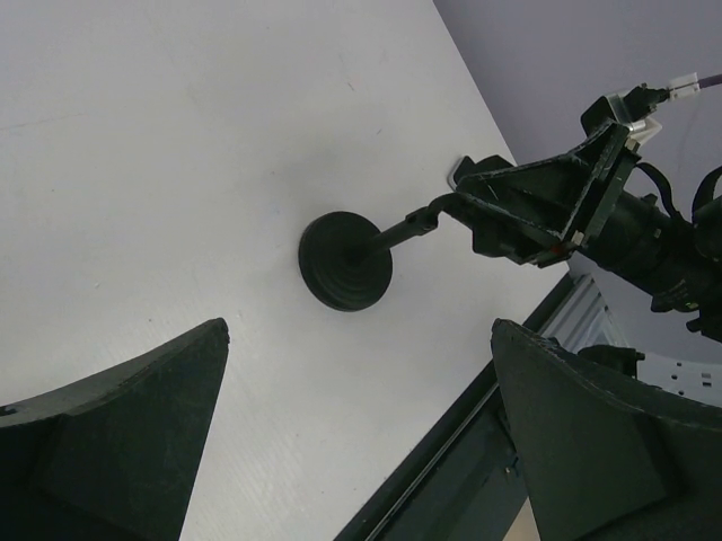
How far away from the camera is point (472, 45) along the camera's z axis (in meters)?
0.783

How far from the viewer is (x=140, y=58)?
41.9 centimetres

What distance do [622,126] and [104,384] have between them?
347 mm

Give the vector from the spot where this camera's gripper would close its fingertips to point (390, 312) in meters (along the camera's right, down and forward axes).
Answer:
(0.033, 0.024, 0.376)

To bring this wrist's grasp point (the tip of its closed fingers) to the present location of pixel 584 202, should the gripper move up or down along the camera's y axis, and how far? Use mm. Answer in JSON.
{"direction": "up", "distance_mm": 68}

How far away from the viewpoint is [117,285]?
0.361 m

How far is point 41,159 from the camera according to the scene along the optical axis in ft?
1.151

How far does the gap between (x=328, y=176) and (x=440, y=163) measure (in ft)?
0.677

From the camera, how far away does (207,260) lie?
411mm

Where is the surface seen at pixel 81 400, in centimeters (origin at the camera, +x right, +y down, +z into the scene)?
(-5.2, 2.3, 8.0)

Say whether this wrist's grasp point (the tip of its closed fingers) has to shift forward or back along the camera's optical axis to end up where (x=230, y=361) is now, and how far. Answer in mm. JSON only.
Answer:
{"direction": "forward", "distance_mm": 252}

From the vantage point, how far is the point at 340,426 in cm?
45.0

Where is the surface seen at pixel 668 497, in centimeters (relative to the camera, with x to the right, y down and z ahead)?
(4.4, 3.2, 6.3)

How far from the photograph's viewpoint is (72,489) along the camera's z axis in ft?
0.232

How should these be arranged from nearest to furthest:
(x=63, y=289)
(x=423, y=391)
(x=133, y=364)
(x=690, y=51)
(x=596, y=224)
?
(x=133, y=364) < (x=596, y=224) < (x=63, y=289) < (x=423, y=391) < (x=690, y=51)

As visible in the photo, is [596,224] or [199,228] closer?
[596,224]

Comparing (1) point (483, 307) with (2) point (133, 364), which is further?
(1) point (483, 307)

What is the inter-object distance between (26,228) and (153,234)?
91 millimetres

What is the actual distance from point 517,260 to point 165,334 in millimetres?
299

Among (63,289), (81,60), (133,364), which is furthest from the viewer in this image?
(81,60)

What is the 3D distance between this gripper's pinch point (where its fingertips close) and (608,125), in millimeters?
270

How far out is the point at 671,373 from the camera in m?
0.505

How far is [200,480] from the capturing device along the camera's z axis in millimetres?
362

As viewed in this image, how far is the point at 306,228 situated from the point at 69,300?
0.757 feet

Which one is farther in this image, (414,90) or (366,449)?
(414,90)

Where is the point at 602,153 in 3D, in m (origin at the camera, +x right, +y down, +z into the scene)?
(0.166, -0.086, 0.304)

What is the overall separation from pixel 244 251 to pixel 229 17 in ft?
0.902
